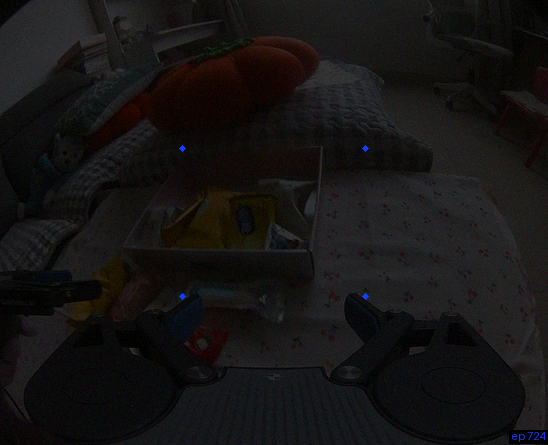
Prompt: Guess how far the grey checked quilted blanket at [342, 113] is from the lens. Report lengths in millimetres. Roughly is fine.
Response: 382 millimeters

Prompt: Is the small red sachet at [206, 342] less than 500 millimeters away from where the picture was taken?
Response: yes

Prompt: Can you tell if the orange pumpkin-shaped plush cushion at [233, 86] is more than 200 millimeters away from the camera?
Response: yes

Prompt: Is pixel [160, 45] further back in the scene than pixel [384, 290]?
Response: yes

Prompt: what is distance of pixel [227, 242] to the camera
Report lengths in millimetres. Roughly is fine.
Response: 290 millimeters

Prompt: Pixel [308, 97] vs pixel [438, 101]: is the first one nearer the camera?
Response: yes

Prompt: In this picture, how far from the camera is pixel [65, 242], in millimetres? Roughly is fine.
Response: 424 millimeters

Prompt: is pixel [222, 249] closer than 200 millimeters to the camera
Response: no

